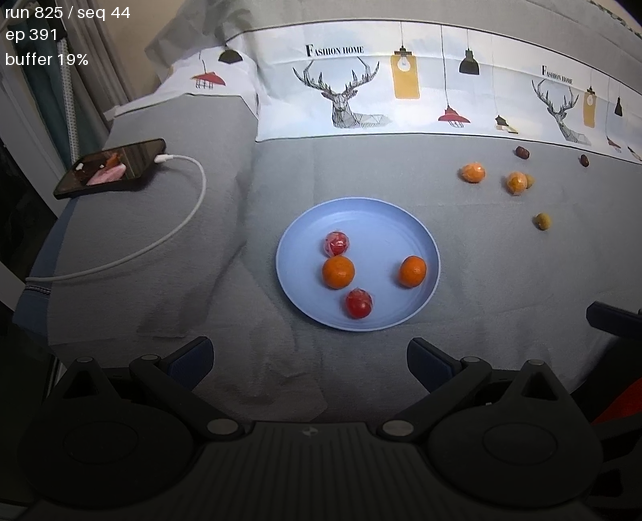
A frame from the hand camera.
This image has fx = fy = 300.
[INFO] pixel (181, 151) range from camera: 321 mm.
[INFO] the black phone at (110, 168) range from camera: 272 mm.
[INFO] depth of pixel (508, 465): 40 mm.
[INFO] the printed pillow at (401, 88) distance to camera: 565 mm.
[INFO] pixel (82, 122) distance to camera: 556 mm.
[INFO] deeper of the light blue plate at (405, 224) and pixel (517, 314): The light blue plate at (405, 224).
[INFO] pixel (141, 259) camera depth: 232 mm.
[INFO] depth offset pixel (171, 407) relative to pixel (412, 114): -504 mm.
